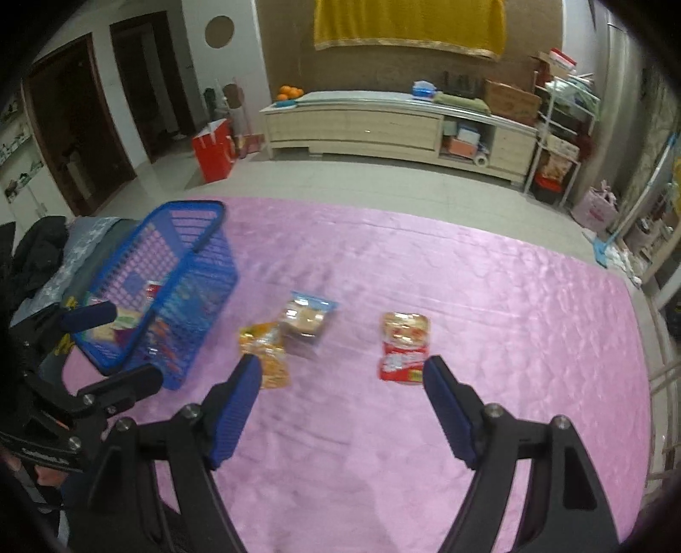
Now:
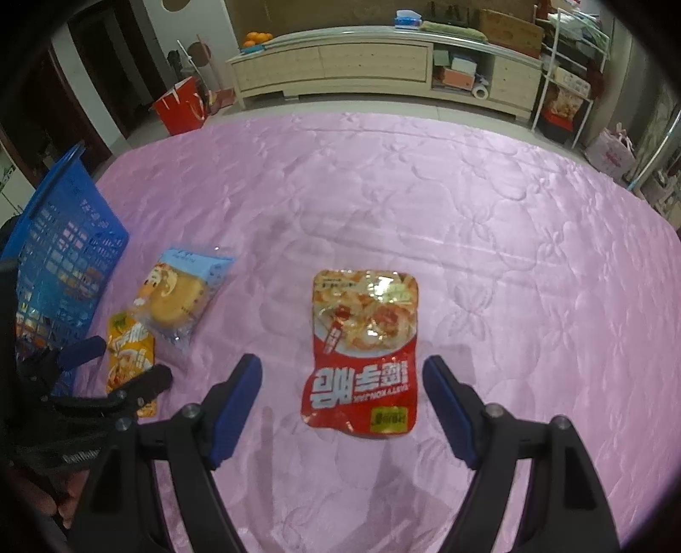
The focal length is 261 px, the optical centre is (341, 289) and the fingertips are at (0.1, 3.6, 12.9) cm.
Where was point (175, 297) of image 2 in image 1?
[314, 319]
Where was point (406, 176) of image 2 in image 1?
[425, 265]
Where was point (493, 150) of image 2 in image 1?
[478, 245]
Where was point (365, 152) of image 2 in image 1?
[402, 247]
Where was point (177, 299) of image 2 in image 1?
[312, 321]
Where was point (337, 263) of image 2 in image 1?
[391, 309]
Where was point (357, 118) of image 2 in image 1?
[395, 218]
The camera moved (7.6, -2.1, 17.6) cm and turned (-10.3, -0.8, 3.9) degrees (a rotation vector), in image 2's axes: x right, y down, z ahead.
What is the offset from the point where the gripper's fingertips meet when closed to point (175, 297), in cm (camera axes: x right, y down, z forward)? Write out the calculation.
Same point in image 1: (314, 319)
Lens distortion: too large to triangulate
Depth ~ 14.7 cm
Right of the camera ~ -11.0 cm
Down from the camera ~ 0.5 cm
From the fingertips = (right, down, depth) - fingertips = (-11.0, 0.5, 14.7) - (0.1, 3.6, 12.9) = (-11.1, -3.1, 1.8) cm
If I closed now, would that point be between the fingertips? no
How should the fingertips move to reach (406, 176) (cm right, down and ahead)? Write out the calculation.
Same point in image 1: (425, 265)
Lens distortion: too large to triangulate
Depth ~ 20.0 cm
Right of the camera ~ 5.4 cm
Down from the camera ~ -9.5 cm
From the fingertips = (right, down, depth) - fingertips = (5.4, -9.5, 20.0) - (0.1, 3.6, 12.9) = (5.3, -13.1, 7.1) cm
If I closed now, would that point be between the fingertips? no
